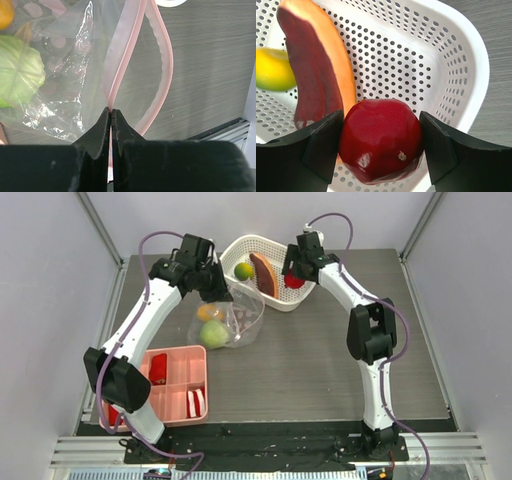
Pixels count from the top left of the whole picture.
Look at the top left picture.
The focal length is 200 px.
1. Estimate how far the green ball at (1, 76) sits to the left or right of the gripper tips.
0.143 meters to the left
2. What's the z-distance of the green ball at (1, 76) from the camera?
0.248 meters
